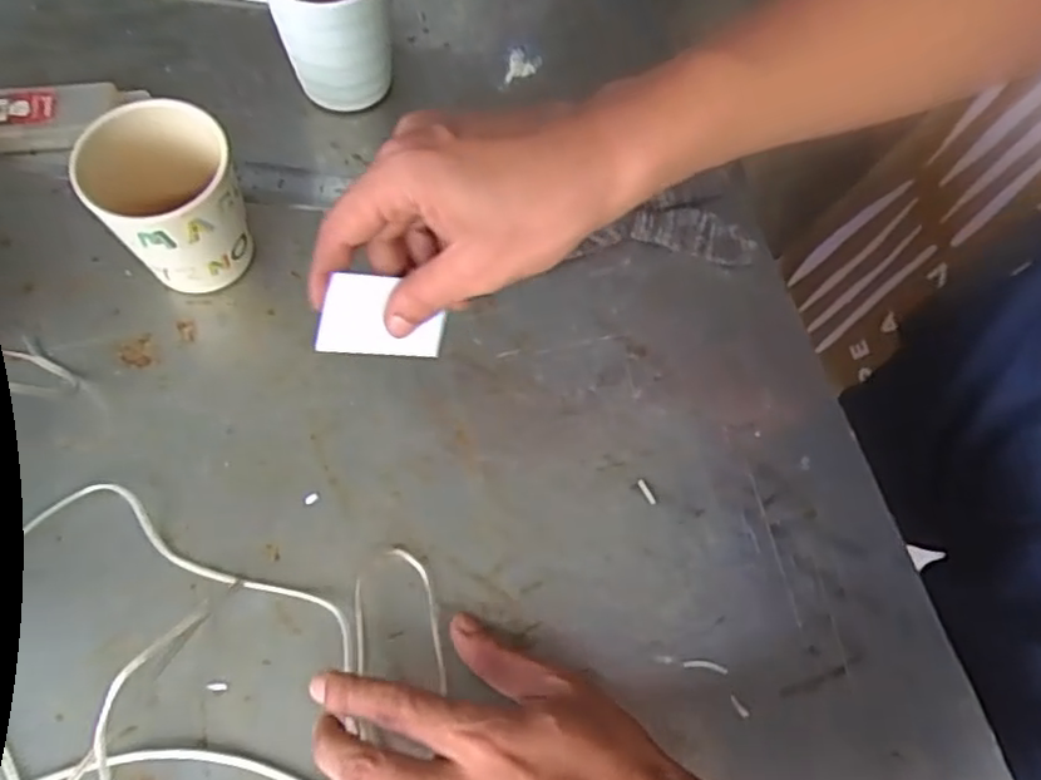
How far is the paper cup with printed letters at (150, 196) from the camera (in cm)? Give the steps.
Edge pixels: (95, 119), (245, 271)
Physical size ≈ 11.5 cm
Size in pixels = sqrt((245 - 95)^2 + (271 - 119)^2) = 214 px
Focal length ≈ 810 px
Distance from the camera = focal length * physical size / size in pixels = 810 * 11.5 / 214 = 43.5 cm
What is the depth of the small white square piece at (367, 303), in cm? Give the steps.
Edge pixels: (320, 311), (446, 318)
Physical size ≈ 5.7 cm
Size in pixels = sqrt((446 - 320)^2 + (318 - 311)^2) = 126 px
Distance from the camera = focal length * physical size / size in pixels = 810 * 5.7 / 126 = 36.6 cm
